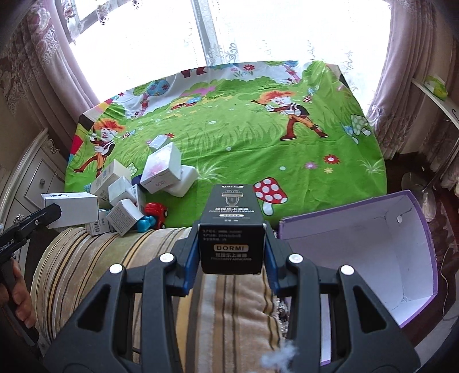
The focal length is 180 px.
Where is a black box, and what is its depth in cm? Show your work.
Location: (231, 229)
Edges: (198, 230), (263, 228)
Size in pixels = √((263 - 198)² + (230 - 228)²) = 65 px
Actual size ≈ 3.7 cm
Distance from the camera = focal length × actual size / size in pixels = 180 × 3.7 / 65 = 10.2 cm
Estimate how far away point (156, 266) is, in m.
0.07
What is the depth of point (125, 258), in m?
0.17
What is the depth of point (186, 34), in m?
0.56
